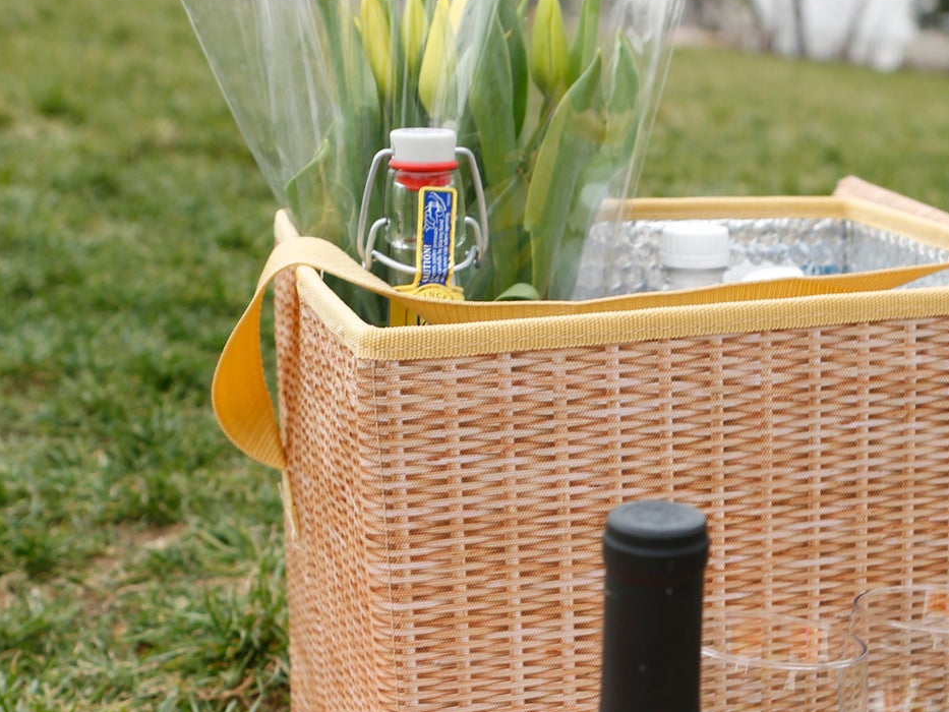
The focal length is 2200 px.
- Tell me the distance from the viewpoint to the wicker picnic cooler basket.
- 89.3 centimetres.
